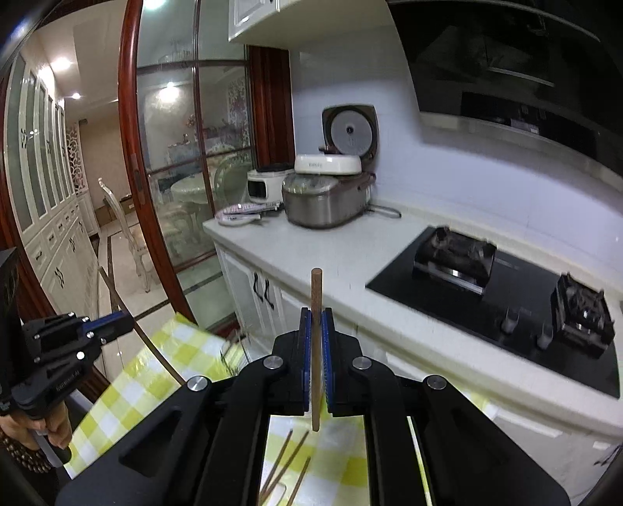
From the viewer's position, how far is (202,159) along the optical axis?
1015 millimetres

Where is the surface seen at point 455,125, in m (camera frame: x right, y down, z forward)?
(0.459, -0.424, 0.589)

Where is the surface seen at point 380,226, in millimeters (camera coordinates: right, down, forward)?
(243, -111, 842)

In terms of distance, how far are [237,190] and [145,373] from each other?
1036 mm

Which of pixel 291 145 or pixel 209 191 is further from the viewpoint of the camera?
pixel 291 145

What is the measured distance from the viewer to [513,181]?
57.5 cm

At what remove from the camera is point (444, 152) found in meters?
0.723

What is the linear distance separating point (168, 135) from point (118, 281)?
7.008 feet

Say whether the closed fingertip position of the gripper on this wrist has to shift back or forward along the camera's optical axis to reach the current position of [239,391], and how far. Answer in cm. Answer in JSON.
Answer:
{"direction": "back", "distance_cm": 6.6}

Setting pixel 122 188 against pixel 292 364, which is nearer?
pixel 292 364

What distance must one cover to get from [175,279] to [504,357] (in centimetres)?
130.8

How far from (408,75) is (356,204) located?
567mm

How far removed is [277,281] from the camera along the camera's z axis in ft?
2.452

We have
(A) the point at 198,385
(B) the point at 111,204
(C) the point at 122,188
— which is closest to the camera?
(A) the point at 198,385

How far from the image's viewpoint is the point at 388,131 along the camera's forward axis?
83.9 cm

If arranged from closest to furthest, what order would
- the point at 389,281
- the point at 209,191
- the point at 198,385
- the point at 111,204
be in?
1. the point at 198,385
2. the point at 389,281
3. the point at 209,191
4. the point at 111,204

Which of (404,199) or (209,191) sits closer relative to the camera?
(404,199)

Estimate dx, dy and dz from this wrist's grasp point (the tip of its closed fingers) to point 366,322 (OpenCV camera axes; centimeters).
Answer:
(11.1, 9.8, 35.2)

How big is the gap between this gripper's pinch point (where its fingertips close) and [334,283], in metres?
0.446

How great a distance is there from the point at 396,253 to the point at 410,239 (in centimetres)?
11.5

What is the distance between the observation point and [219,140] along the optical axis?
1.039 metres

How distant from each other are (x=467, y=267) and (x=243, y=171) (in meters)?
1.158

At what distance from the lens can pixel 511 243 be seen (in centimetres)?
64.8

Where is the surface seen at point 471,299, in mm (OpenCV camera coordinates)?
(373, 98, 473)

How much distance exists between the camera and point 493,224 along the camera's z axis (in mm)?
697

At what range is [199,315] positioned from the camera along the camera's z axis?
1.315 meters

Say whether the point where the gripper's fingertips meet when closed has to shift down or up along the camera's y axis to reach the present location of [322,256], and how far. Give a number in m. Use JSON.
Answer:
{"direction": "up", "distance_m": 0.040}
